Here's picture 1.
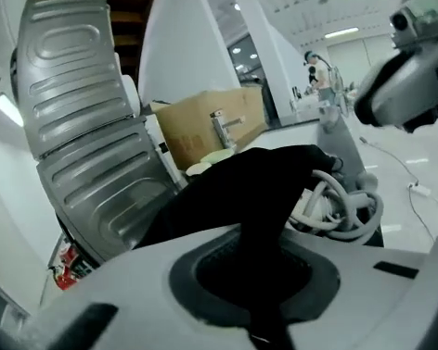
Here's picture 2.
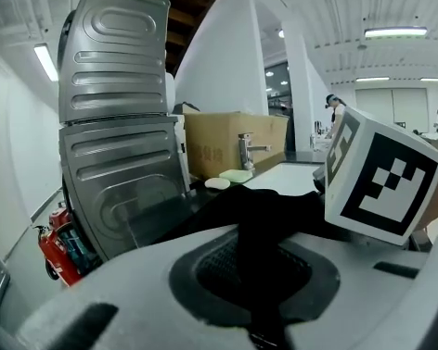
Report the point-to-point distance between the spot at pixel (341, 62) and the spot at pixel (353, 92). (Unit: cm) 210cm
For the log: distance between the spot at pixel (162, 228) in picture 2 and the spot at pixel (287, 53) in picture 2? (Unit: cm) 234cm
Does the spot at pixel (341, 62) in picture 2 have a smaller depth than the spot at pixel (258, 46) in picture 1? no
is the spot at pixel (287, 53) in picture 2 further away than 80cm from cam yes
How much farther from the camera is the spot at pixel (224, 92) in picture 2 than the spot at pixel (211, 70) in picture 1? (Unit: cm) 29cm
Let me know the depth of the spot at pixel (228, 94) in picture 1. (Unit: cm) 64cm
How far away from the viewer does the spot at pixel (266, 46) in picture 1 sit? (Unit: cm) 125cm
